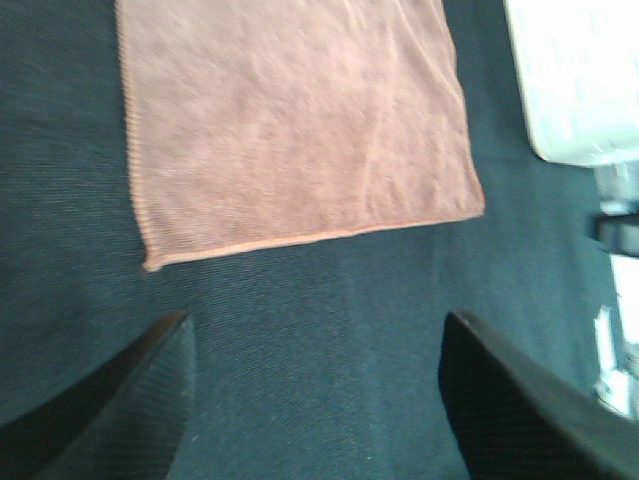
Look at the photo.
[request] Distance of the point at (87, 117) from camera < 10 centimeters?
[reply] no
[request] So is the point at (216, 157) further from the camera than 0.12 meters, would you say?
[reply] yes
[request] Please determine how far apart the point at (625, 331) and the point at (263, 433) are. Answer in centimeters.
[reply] 69.0 centimeters
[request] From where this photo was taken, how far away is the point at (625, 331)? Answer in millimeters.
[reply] 745 millimeters
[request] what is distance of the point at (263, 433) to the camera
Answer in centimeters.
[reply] 26.2 centimeters
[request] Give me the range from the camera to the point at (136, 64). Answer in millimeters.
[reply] 245 millimeters
